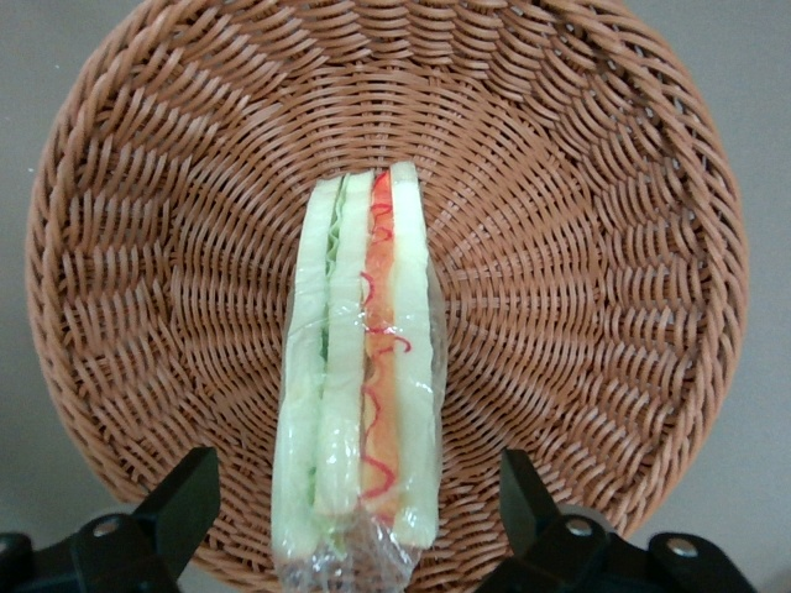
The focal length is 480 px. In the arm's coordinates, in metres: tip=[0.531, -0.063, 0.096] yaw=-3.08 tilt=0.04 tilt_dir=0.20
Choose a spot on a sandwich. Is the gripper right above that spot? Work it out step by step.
Sandwich: at (365, 358)
Going straight down, the gripper lands at: (363, 456)
Offset right in the picture ≈ 0.002 m
Offset up in the picture ≈ 0.036 m
Picture right, in the arm's axes = (cos(yaw), sin(yaw)) = (cos(-3.08), sin(-3.08)) = (-0.998, -0.062)
Picture up, in the arm's axes = (-sin(yaw), cos(yaw)) = (0.062, -0.998)
Move = offset right × picture right + offset up × picture up = 0.002 × (-0.998, -0.062) + 0.036 × (0.062, -0.998) = (0.000, -0.036) m
Target = tip + move = (0.531, -0.063) + (0.000, -0.036) = (0.531, -0.099) m
Distance to move = √(0.000² + (-0.036)²) = 0.036 m
Lined up (within 0.02 m)? 0.036 ≥ 0.02, so no
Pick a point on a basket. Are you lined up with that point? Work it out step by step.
Basket: at (569, 247)
Going straight down, the gripper lands at: (363, 456)
Offset right in the picture ≈ 0.090 m
Offset up in the picture ≈ 0.066 m
Picture right, in the arm's axes = (cos(yaw), sin(yaw)) = (cos(-3.08), sin(-3.08)) = (-0.998, -0.062)
Picture up, in the arm's axes = (-sin(yaw), cos(yaw)) = (0.062, -0.998)
Move = offset right × picture right + offset up × picture up = 0.090 × (-0.998, -0.062) + 0.066 × (0.062, -0.998) = (-0.086, -0.071) m
Target = tip + move = (0.531, -0.063) + (-0.086, -0.071) = (0.445, -0.134) m
Distance to move = √((-0.086)² + (-0.071)²) = 0.112 m
Lined up (within 0.02 m)? 0.112 ≥ 0.02, so no
